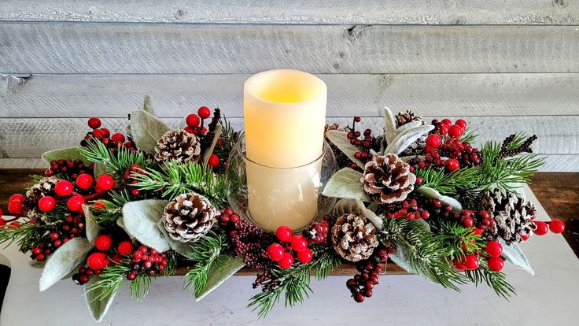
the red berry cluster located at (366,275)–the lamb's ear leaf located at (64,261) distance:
10.5in
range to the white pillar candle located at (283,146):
22.7in
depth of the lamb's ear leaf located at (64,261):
23.0in
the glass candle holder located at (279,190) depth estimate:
24.0in
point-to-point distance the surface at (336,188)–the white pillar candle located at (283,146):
2.5in
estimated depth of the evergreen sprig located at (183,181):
24.5in
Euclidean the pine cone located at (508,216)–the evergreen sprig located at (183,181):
11.9in
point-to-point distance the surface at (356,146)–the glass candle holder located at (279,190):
4.1in
